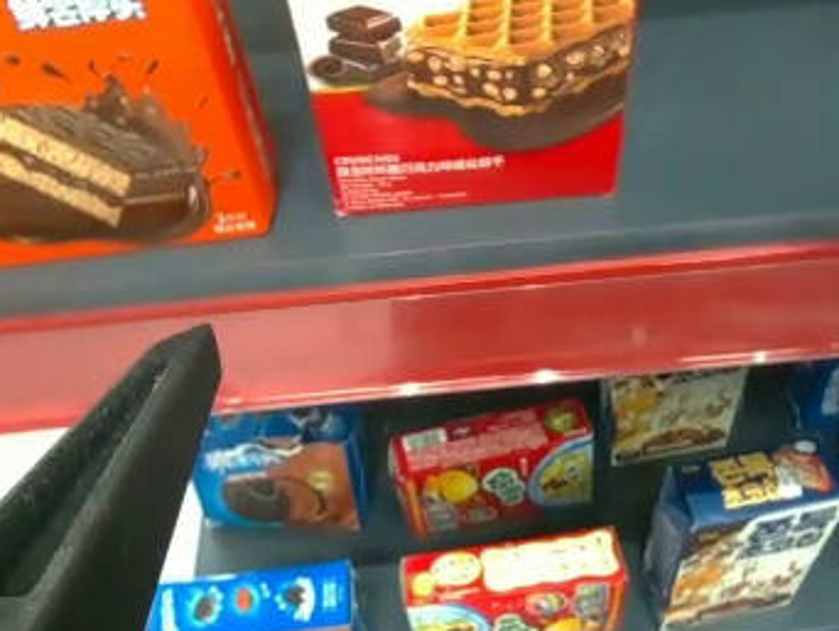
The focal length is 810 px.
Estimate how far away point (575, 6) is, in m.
0.220
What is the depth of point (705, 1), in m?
0.342
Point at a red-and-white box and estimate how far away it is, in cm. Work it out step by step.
Location: (469, 50)
Edge pixels: (310, 84), (626, 84)
Apparent size = 626 - 310 = 316 px
Real size ≈ 9.4 cm
Depth = focal length × real size / apparent size = 810 × 9.4 / 316 = 24.1 cm
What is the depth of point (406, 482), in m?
0.597
